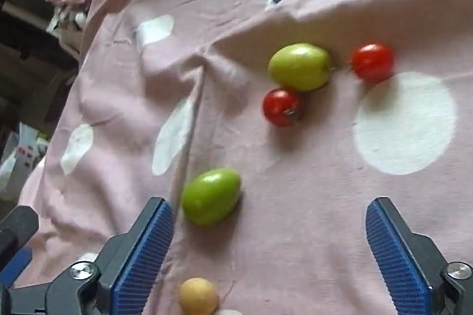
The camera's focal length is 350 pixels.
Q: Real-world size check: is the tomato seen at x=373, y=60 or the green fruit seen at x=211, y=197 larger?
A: The green fruit
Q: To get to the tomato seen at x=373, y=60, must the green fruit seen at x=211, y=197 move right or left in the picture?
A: Right
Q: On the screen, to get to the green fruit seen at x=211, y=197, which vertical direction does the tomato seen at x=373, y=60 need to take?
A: Down
